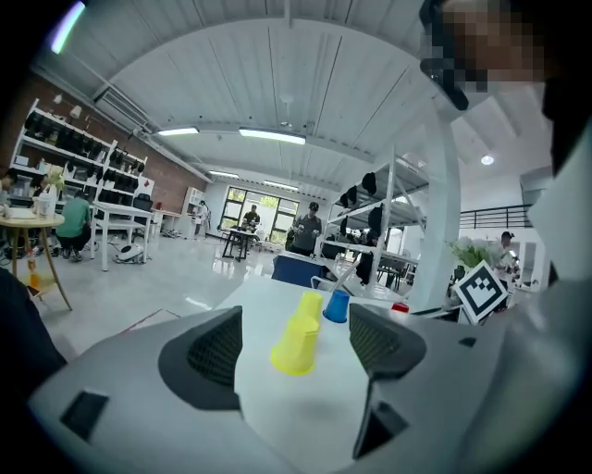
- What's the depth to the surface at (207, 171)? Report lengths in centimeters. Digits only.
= 442.6
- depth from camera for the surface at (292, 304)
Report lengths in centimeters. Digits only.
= 39.7
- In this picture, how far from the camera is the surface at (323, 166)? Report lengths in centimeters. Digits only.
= 338.5
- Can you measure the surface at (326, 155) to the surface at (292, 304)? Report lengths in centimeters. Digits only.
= 329.3
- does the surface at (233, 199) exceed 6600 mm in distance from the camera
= nope
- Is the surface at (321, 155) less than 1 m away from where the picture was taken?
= nope
